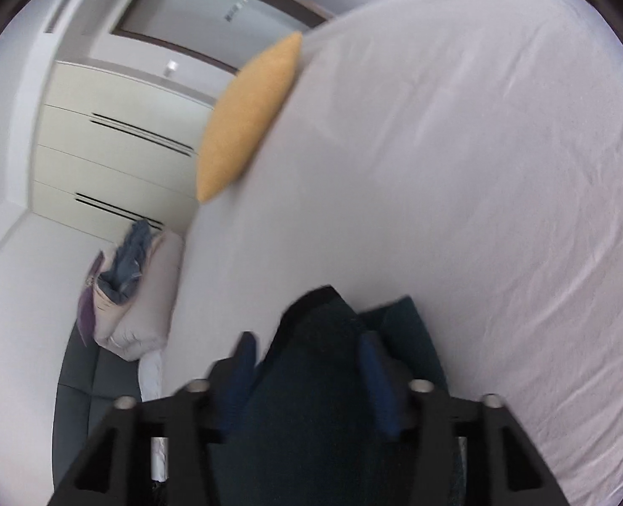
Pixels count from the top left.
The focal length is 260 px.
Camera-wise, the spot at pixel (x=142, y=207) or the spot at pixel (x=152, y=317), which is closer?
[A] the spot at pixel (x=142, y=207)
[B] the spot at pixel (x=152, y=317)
B
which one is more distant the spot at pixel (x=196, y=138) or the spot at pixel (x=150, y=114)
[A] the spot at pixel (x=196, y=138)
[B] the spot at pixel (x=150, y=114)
A
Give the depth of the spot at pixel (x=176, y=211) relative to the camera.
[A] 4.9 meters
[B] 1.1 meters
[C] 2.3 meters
C
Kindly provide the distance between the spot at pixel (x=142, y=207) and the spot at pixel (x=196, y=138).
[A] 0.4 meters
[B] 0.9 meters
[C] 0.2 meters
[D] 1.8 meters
B
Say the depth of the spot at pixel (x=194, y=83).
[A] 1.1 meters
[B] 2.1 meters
B
